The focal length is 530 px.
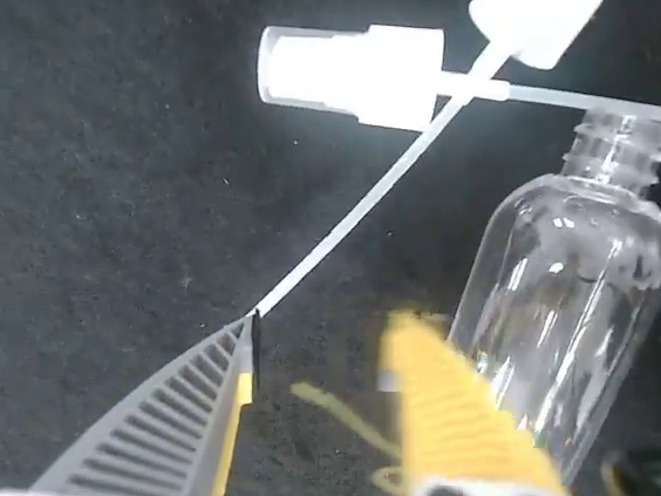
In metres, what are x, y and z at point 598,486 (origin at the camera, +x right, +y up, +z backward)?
(0.085, -0.076, -0.172)

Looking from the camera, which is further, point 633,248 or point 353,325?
point 353,325

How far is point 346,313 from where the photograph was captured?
159mm

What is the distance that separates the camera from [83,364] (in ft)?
0.56

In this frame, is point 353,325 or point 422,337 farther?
point 353,325

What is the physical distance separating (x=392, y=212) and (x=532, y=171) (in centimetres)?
3.8

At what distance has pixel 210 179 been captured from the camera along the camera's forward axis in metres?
0.15

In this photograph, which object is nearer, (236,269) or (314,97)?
(314,97)

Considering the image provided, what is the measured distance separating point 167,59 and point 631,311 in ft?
0.42

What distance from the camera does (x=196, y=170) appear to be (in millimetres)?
149

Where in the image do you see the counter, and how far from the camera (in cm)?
(94,155), 14.9 cm

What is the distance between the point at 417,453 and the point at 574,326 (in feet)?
0.17

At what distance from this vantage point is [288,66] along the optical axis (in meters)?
0.13

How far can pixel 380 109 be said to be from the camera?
12.9 cm

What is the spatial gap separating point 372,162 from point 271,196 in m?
0.03

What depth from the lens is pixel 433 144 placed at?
0.467 feet

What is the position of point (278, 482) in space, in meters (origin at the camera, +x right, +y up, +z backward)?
(-0.018, -0.079, -0.179)

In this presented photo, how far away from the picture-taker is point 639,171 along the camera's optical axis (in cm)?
11.3
